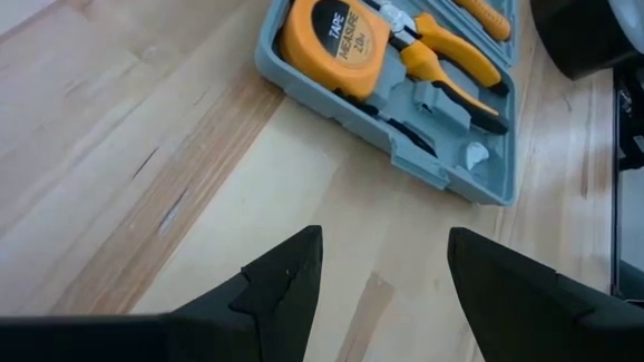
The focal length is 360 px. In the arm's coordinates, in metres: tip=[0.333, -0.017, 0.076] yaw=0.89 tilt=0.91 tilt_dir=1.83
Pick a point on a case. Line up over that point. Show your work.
Case: at (409, 99)
Where the gripper would land: (276, 265)
Error right in the image ≈ 0.079 m
Error up in the image ≈ 0.113 m
Image right, in the arm's axes = (cos(yaw), sin(yaw)) = (cos(0.89), sin(0.89)) = (0.629, 0.777)
Image up, in the arm's axes = (-sin(yaw), cos(yaw)) = (-0.777, 0.629)
Move = error right * image right + error up * image up = 0.079 * (0.629, 0.777) + 0.113 * (-0.777, 0.629) = (-0.038, 0.132) m
Target = tip + move = (0.333, -0.017) + (-0.038, 0.132) = (0.295, 0.115) m
Length of the move = sqrt((-0.038)^2 + 0.132^2) = 0.137 m
Lined up to begin with (within 0.02 m)? 0.137 >= 0.02, so no
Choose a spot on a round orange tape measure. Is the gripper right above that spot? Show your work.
Round orange tape measure: at (335, 32)
Where the gripper would land: (276, 265)
Error right in the image ≈ 0.008 m
Error up in the image ≈ 0.119 m
Image right, in the arm's axes = (cos(yaw), sin(yaw)) = (cos(0.89), sin(0.89)) = (0.629, 0.777)
Image up, in the arm's axes = (-sin(yaw), cos(yaw)) = (-0.777, 0.629)
Move = error right * image right + error up * image up = 0.008 * (0.629, 0.777) + 0.119 * (-0.777, 0.629) = (-0.087, 0.081) m
Target = tip + move = (0.333, -0.017) + (-0.087, 0.081) = (0.246, 0.064) m
Length of the move = sqrt((-0.087)^2 + 0.081^2) = 0.119 m
Lined up (within 0.02 m)? 0.119 >= 0.02, so no
